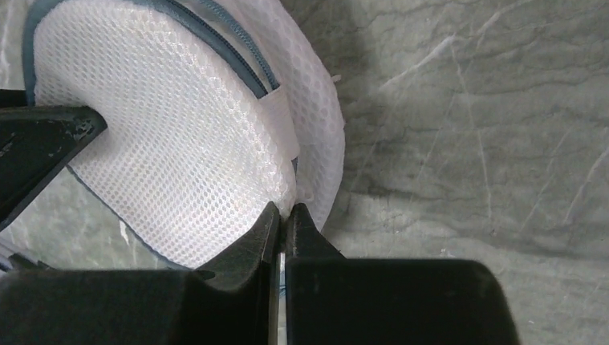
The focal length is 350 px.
Operator: Hey, which is nearer the camera, the point at 69,111 or the point at 522,23?
Robot: the point at 522,23
Operator: Hey, which is nearer the camera, the point at 134,183 or the point at 310,184?
Robot: the point at 310,184
Operator: Hey, which is nearer the camera, the point at 187,75 or the point at 299,242?
Robot: the point at 299,242
